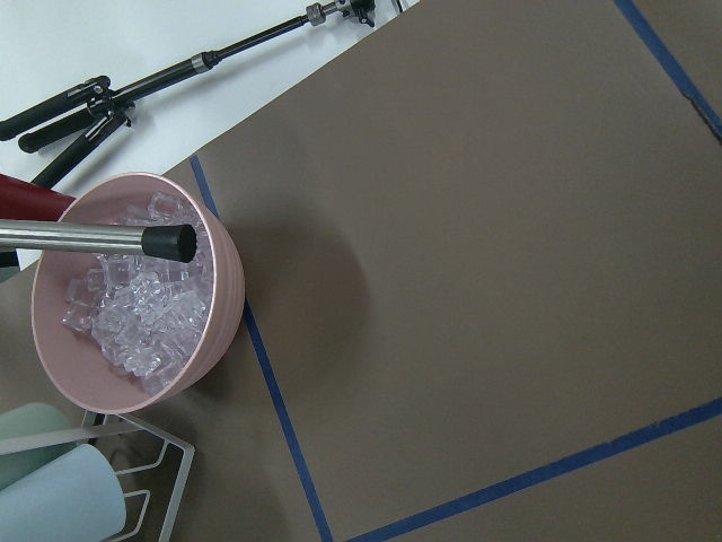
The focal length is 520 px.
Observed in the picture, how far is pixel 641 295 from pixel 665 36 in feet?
0.644

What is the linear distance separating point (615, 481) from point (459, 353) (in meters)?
0.137

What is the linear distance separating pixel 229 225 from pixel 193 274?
90 mm

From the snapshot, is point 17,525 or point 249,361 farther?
point 249,361

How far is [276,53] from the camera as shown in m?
0.654

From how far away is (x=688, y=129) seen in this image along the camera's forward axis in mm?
377

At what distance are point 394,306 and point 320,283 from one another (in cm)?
7.2

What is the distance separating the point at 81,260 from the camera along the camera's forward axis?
0.485 meters

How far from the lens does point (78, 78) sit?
77.3 cm

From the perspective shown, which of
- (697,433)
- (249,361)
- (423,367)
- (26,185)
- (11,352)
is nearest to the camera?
(697,433)

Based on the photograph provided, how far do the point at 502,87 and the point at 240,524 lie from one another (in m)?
0.437

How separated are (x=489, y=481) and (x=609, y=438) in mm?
92

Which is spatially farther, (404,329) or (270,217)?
(270,217)

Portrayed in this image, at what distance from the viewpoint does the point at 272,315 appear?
0.482 m

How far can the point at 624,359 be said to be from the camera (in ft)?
1.217

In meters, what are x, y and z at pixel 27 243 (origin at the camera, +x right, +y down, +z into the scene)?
(-0.288, -0.027, 0.451)

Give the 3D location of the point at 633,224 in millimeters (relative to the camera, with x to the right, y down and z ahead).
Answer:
(198, -36, 381)

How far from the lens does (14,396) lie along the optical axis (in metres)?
0.584

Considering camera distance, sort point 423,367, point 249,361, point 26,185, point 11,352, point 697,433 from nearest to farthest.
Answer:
point 697,433
point 423,367
point 249,361
point 11,352
point 26,185

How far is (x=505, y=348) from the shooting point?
402mm

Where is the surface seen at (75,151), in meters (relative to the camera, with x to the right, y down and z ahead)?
(-0.386, -0.165, 0.706)

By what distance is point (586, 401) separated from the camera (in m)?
0.376
